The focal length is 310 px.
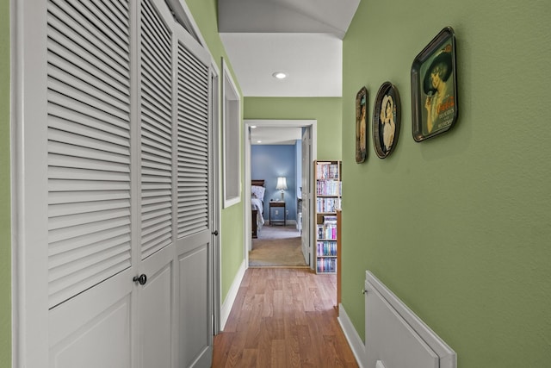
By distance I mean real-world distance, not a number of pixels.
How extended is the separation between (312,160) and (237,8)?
7.60ft

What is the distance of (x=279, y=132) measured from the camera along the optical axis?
21.7 ft

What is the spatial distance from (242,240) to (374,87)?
2.84m

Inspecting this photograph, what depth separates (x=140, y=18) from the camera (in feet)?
3.69

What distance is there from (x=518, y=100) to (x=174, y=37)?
1.39 meters

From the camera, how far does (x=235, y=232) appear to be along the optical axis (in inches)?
139

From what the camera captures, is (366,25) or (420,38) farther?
(366,25)

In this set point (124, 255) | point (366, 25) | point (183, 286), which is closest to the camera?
point (124, 255)

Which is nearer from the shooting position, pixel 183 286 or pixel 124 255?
pixel 124 255

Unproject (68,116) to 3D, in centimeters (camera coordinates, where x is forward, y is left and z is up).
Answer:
(75, 50, 16)

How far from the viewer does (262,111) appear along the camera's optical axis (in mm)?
4418

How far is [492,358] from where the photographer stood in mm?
824

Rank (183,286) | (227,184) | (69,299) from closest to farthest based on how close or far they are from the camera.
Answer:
(69,299), (183,286), (227,184)

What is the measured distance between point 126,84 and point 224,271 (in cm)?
206

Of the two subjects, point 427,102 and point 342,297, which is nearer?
point 427,102

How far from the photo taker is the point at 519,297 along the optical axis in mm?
731

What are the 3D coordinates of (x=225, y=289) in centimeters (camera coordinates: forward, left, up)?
(283, 45, -96)

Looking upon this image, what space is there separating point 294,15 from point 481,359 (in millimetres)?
2499

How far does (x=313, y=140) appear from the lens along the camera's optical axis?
4.34m

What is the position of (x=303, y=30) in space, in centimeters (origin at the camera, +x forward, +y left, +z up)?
(251, -23, 124)

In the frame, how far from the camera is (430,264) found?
114 cm

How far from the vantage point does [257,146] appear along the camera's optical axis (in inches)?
350

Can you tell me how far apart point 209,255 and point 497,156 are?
172 centimetres
